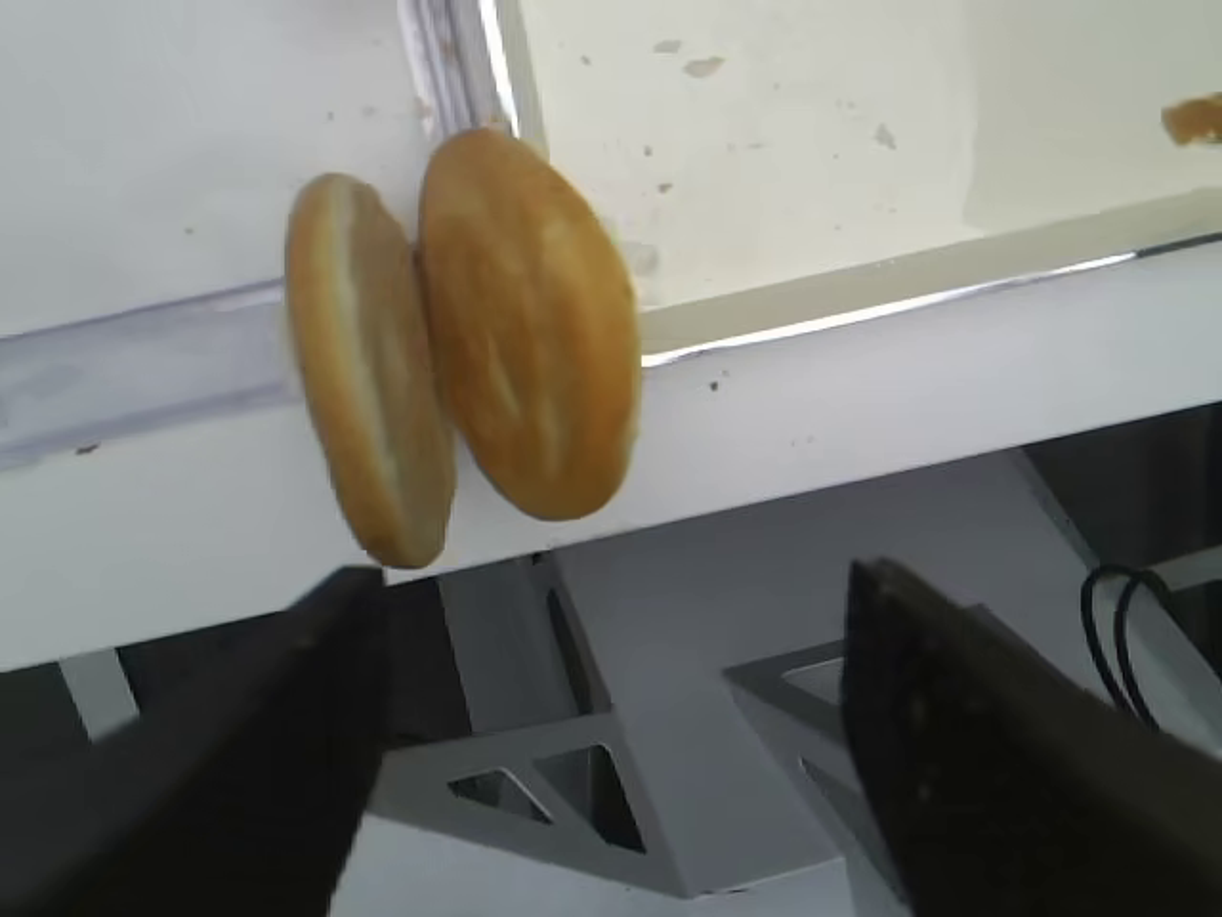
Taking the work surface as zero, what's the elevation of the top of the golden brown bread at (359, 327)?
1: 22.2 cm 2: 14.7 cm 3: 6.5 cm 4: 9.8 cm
4
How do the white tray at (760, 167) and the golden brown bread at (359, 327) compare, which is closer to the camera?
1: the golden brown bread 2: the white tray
1
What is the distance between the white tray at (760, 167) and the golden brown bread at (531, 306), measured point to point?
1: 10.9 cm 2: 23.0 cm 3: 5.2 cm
1
